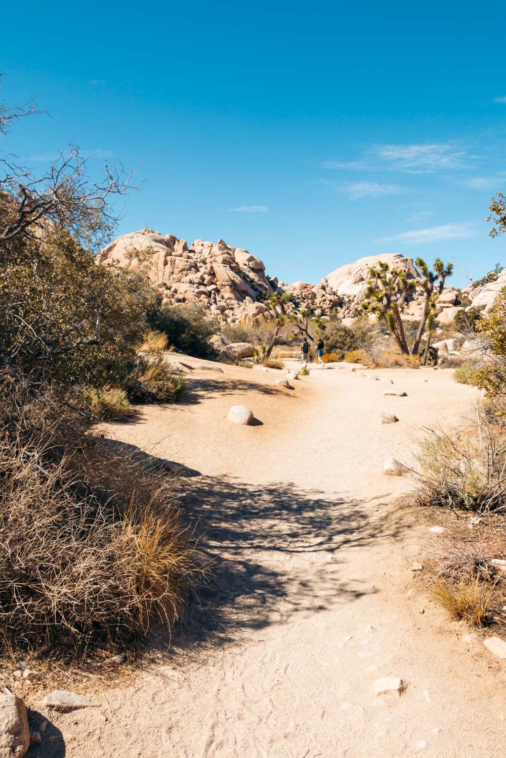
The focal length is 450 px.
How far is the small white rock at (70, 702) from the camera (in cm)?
318.0
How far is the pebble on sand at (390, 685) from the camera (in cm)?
359.4
